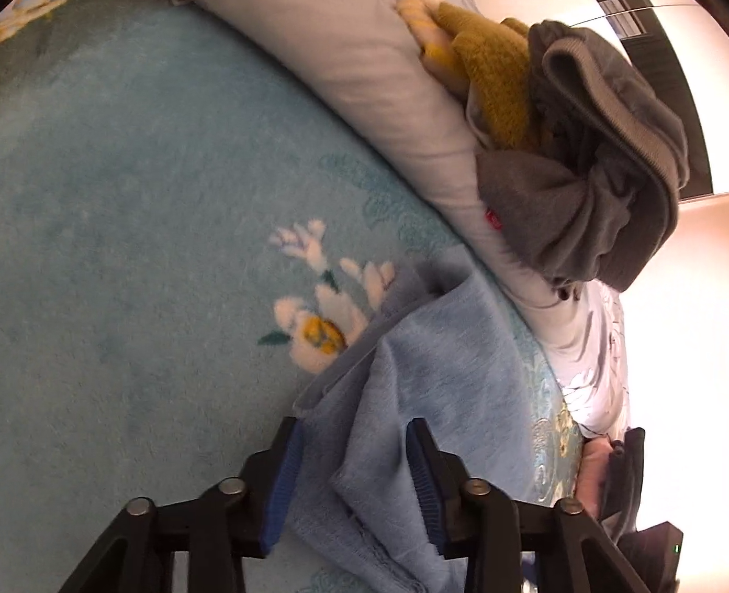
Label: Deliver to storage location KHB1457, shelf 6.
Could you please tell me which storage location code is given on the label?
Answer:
The storage location code on the label is KHB1457.
Which object has the greater depth, the light blue garment located at <430, 369> or the plush teal blanket located at <101, 223>?
Answer:
light blue garment
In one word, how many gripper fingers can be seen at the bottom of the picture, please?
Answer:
Two
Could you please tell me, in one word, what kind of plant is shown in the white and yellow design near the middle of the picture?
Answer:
Flower
Is the separation between the surface at <187, 121> and the camera under 3 inches?
Answer:
No
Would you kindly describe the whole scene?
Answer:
A black two-fingered gripper is positioned over a crumpled blue cloth lying on a soft teal surface with a floral pattern. Along the upper right are a pale padded edge, a bundled dark grey cloth item and something fuzzy and mustard yellow. A bright, pale area fills the right side of the view.
Judging from the image, how far is the light blue garment located at <430, 369> from the plush teal blanket located at <101, 223>? (in inches) A rough figure will do. Number only.
Answer:
7
